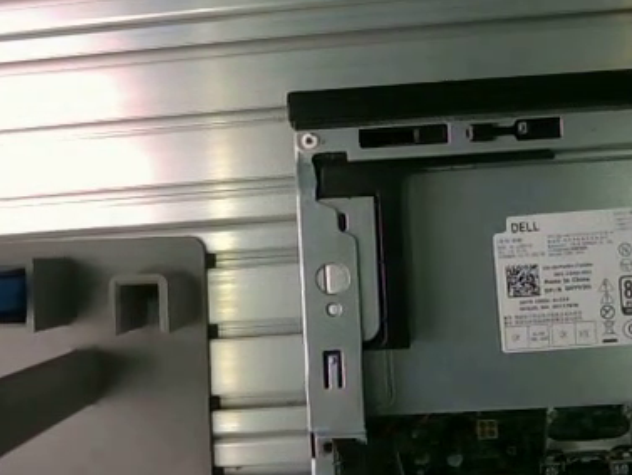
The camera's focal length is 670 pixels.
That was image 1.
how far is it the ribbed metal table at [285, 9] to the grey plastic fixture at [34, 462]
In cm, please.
29.3 cm
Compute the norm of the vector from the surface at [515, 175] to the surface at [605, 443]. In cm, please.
20.0 cm
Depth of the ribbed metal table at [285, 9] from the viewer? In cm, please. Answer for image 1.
37.4 cm
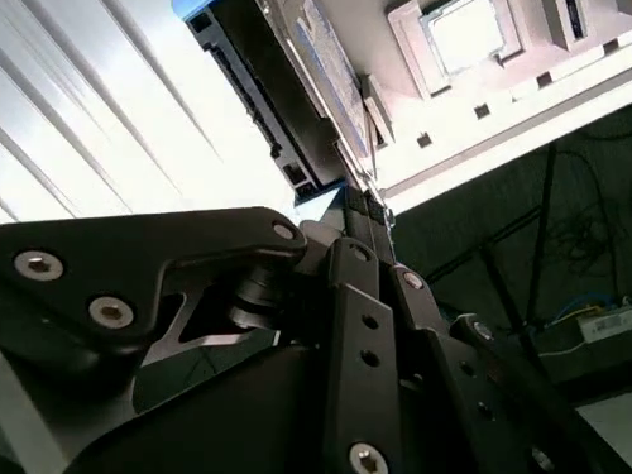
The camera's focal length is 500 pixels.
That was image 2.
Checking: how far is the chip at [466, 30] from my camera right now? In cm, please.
27.4 cm
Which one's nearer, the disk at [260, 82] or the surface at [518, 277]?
the disk at [260, 82]
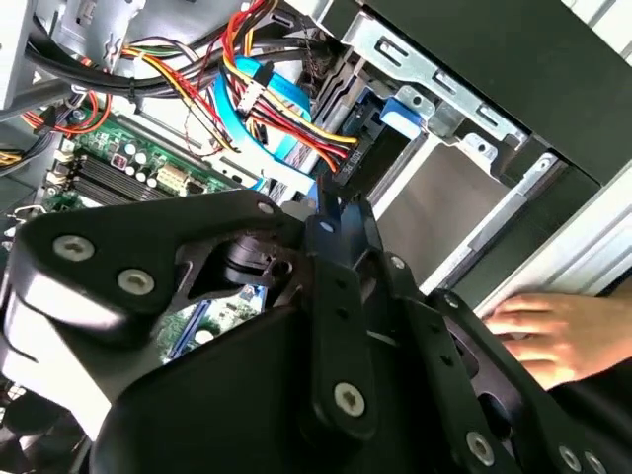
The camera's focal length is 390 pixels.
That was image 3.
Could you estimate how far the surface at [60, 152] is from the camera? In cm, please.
28.7 cm
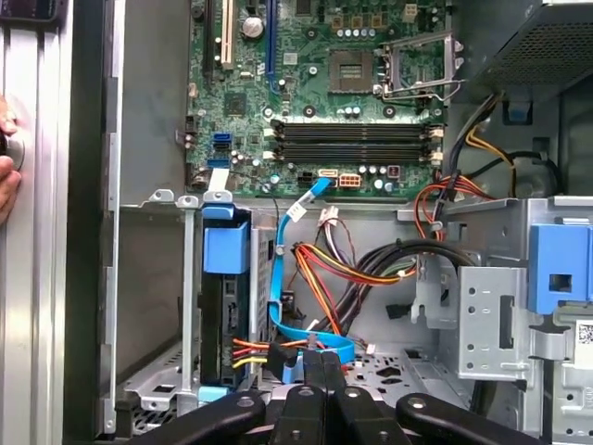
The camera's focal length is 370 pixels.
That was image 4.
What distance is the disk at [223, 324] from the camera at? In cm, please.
21.8 cm
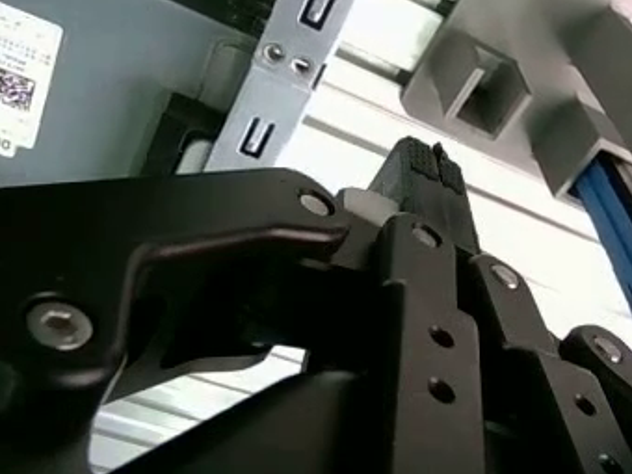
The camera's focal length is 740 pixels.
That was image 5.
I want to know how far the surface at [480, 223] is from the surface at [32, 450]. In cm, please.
36.2 cm
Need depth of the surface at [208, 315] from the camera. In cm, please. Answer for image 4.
21.8 cm
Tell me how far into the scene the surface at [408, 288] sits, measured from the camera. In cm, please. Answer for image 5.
10.0 cm
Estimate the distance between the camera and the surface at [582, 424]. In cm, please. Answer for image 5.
8.7 cm
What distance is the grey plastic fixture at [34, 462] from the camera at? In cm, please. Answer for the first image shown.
37.5 cm
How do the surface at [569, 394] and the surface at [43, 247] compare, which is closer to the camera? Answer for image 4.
the surface at [569, 394]
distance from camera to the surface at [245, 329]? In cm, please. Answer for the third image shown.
7.8 cm
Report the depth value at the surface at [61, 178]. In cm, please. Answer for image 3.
29.9 cm
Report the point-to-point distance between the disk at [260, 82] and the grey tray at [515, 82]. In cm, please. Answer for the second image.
20.2 cm
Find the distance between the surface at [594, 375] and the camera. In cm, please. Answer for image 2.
158.5 cm
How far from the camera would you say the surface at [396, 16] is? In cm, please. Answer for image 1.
37.0 cm
